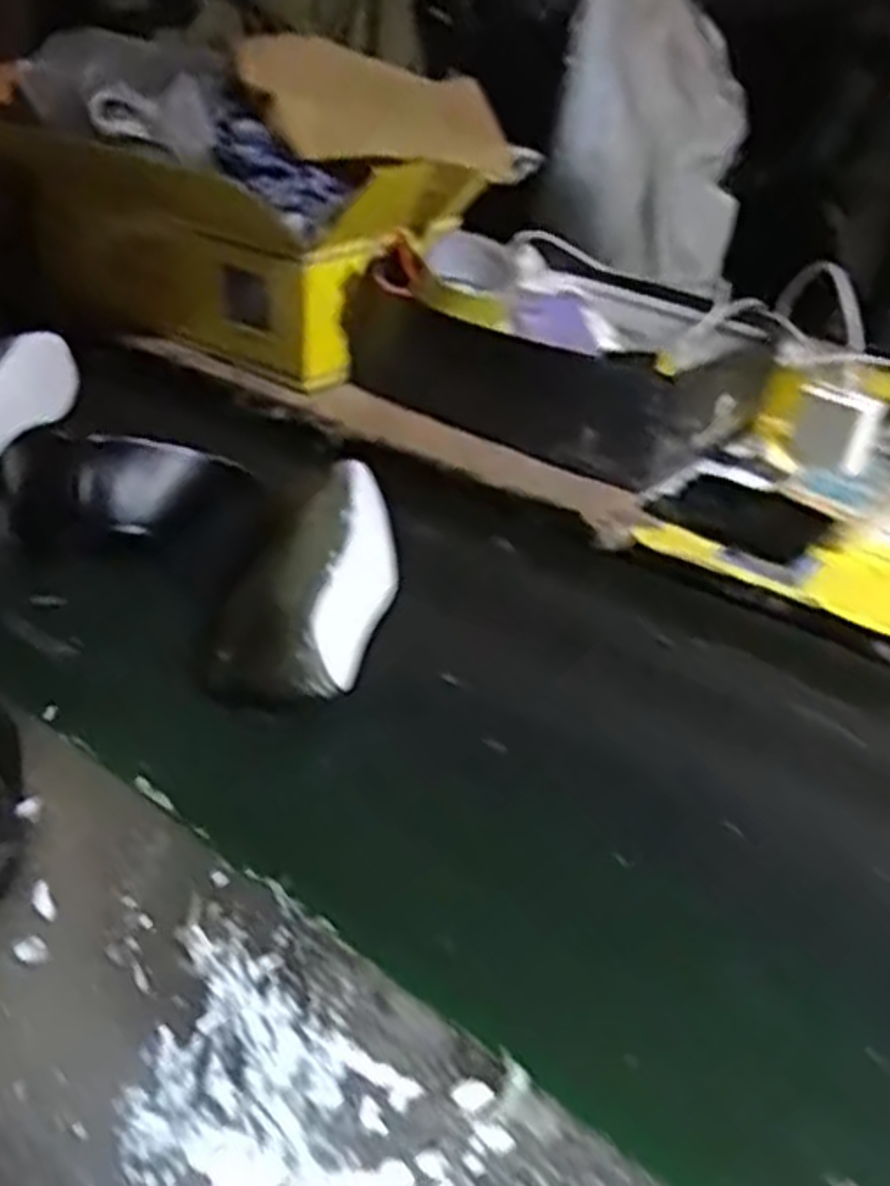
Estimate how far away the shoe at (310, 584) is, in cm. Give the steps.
Opposite edges: (364, 462), (249, 705)
Physical span across the view ~ 18.1 cm
Apparent span = sqrt((364 - 249)**2 + (705 - 462)**2) = 269 px
Focal length ~ 1120 px
Depth = focal length * physical span / apparent span = 1120 * 18.1 / 269 = 75.4 cm
